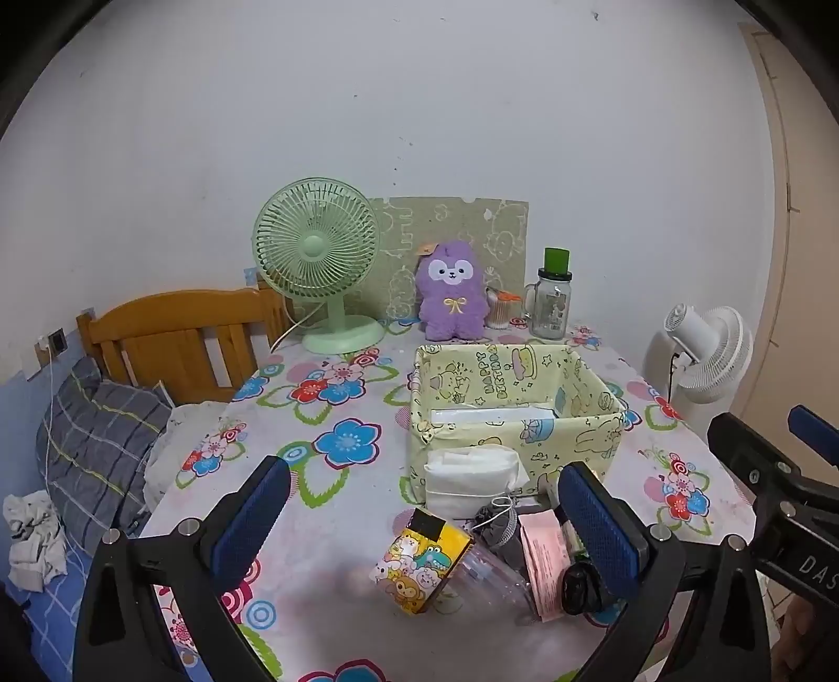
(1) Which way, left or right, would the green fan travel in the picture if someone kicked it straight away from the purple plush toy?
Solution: Left
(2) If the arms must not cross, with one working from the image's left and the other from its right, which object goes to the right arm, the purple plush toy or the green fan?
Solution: The purple plush toy
